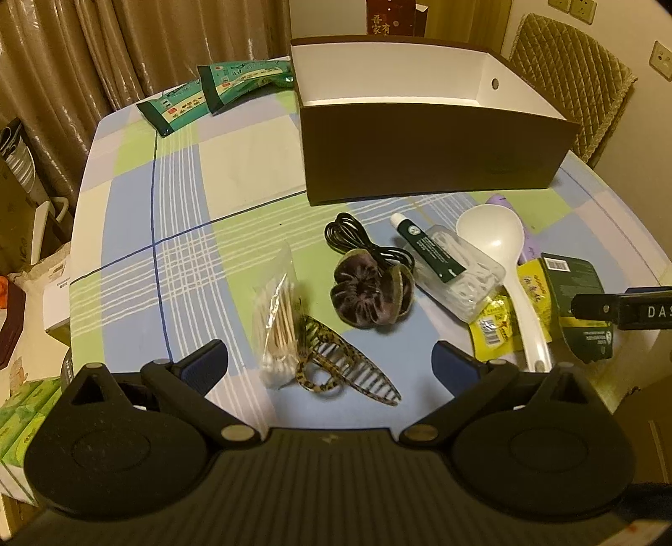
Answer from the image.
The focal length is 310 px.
If this image were mirrored top-to-bottom, would the brown scrunchie then be to the left or right of the yellow packet near (495, 336)?
a. left
b. right
a.
When shrinking the frame from the right edge only, which survives the crop longest, the yellow packet near (495, 336) or the brown scrunchie?
a. the brown scrunchie
b. the yellow packet
a.
